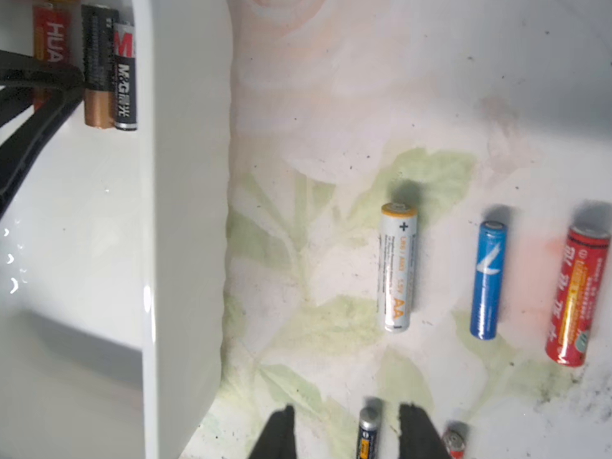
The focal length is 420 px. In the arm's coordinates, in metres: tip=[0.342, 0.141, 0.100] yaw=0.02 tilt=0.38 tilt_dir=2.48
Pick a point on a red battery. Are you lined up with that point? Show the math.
Red battery: at (586, 249)
Going straight down, the gripper lands at: (393, 276)
Gap right in the picture ≈ 0.066 m
Gap up in the picture ≈ 0.019 m
Picture right, in the arm's axes = (cos(yaw), sin(yaw)) = (cos(0.02), sin(0.02)) = (1.000, 0.020)
Picture up, in the arm's axes = (-sin(yaw), cos(yaw)) = (-0.020, 1.000)
Move = gap right * picture right + gap up * picture up = 0.066 * (1.000, 0.020) + 0.019 * (-0.020, 1.000) = (0.066, 0.020) m
Goal = tip + move = (0.342, 0.141) + (0.066, 0.020) = (0.408, 0.161) m
Length of the move = sqrt(0.066^2 + 0.020^2) = 0.069 m
Lined up (within 0.02 m)? 0.069 >= 0.02, so no
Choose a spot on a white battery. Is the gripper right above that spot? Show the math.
White battery: at (399, 217)
Going straight down, the gripper lands at: (393, 276)
Gap right in the picture ≈ 0.001 m
Gap up in the picture ≈ 0.023 m
Picture right, in the arm's axes = (cos(yaw), sin(yaw)) = (cos(0.02), sin(0.02)) = (1.000, 0.020)
Picture up, in the arm's axes = (-sin(yaw), cos(yaw)) = (-0.020, 1.000)
Move = gap right * picture right + gap up * picture up = 0.001 * (1.000, 0.020) + 0.023 * (-0.020, 1.000) = (0.001, 0.023) m
Goal = tip + move = (0.342, 0.141) + (0.001, 0.023) = (0.343, 0.164) m
Length of the move = sqrt(0.001^2 + 0.023^2) = 0.023 m
Lined up (within 0.02 m)? 0.023 >= 0.02, so no
